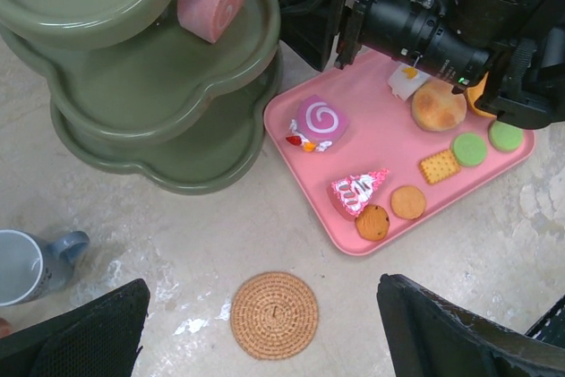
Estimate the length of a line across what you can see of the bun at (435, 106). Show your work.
Actual size ≈ 6.7 cm
Opposite edges: (414, 92), (460, 123)
Size in the image = √((460 - 414)² + (123 - 92)²) = 55 px
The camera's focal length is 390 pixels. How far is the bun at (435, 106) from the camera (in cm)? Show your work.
Distance = focal length · actual size / size in the image = 390 · 6.7 / 55 = 47.5 cm
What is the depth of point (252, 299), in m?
0.439
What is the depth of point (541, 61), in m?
0.295
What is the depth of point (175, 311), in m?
0.432
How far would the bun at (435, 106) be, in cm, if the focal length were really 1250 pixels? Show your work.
Distance = focal length · actual size / size in the image = 1250 · 6.7 / 55 = 152.3 cm
